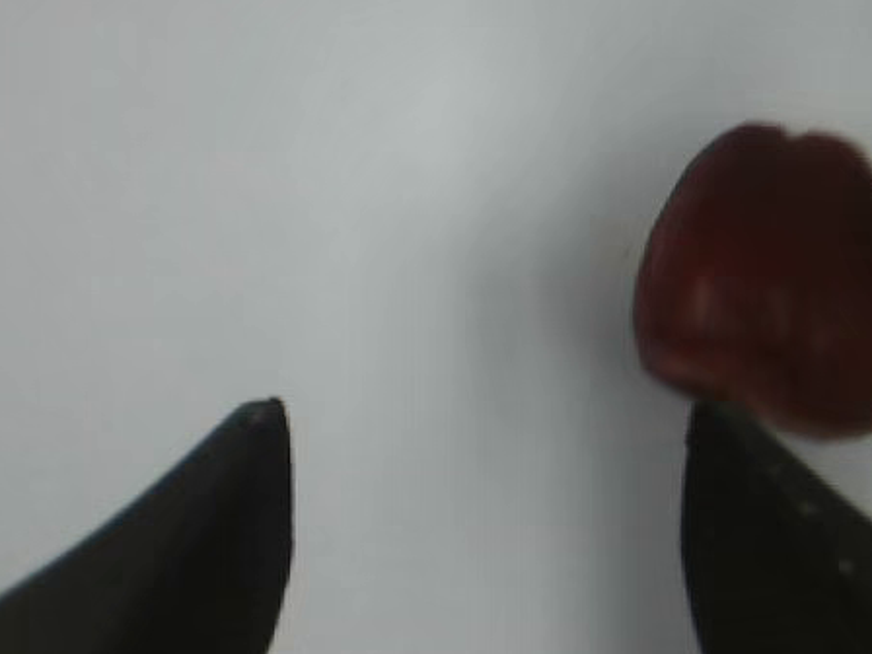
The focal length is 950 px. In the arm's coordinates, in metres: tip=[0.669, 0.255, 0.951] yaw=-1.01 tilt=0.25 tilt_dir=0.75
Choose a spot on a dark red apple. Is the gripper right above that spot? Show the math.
Dark red apple: at (781, 283)
Going straight down, the gripper lands at: (508, 259)
Gap right in the picture ≈ 0.066 m
Gap up in the picture ≈ 0.006 m (measured in the arm's xy plane; from this camera angle, the point appears below the landing spot)
Picture right, in the arm's axes = (cos(yaw), sin(yaw)) = (cos(-1.01), sin(-1.01)) = (0.532, -0.847)
Picture up, in the arm's axes = (-sin(yaw), cos(yaw)) = (0.847, 0.532)
Move = gap right · picture right + gap up · picture up = 0.066 · (0.532, -0.847) + 0.006 · (0.847, 0.532) = (0.040, -0.053) m
Goal = tip + move = (0.669, 0.255) + (0.040, -0.053) = (0.709, 0.202) m
Length of the move = √(0.040² + (-0.053)²) = 0.066 m
Lined up (within 0.02 m)? 0.066 ≥ 0.02, so no
